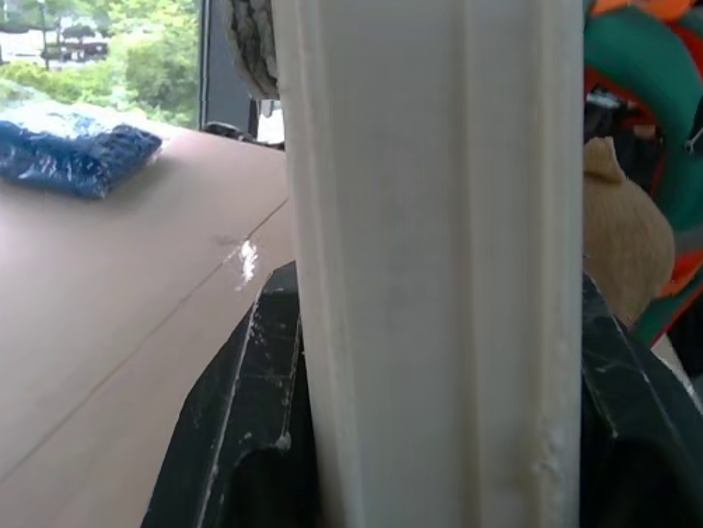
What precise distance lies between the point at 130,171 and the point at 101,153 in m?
0.050

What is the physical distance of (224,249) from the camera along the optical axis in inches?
20.44

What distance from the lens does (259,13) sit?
0.066 metres

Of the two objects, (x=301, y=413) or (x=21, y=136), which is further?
(x=21, y=136)

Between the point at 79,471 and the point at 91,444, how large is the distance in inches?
0.72

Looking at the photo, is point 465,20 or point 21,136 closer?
point 465,20

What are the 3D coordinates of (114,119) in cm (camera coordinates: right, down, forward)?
(-27.5, -16.8, 63.3)

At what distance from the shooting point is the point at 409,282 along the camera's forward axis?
5.7 cm

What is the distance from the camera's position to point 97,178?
1.798ft

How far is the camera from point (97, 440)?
31.7 centimetres

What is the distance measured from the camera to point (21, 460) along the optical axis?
30.1 cm

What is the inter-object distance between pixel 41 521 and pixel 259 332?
0.272 metres

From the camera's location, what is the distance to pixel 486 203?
0.184 feet

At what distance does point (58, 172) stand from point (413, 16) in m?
0.579

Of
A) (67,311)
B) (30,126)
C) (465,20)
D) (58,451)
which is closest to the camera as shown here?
(465,20)

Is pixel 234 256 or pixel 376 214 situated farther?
pixel 234 256

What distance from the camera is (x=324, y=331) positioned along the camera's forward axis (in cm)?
5.9

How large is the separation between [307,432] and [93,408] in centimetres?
32.2

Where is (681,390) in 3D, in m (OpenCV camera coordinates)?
(0.037, 0.014, 0.062)

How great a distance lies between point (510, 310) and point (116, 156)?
59.4 cm

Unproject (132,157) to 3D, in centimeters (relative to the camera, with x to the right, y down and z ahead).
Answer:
(-23.8, -11.6, 59.7)

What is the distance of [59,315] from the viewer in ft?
1.340

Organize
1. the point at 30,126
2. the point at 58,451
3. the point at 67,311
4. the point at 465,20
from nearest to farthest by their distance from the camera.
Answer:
the point at 465,20 → the point at 58,451 → the point at 67,311 → the point at 30,126
